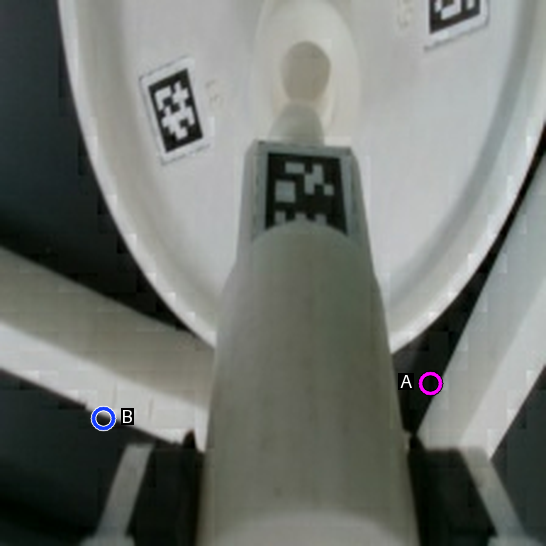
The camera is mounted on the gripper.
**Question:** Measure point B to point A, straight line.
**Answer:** 21.7cm

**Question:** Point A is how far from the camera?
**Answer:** 23.9cm

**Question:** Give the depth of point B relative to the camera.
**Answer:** 26.7cm

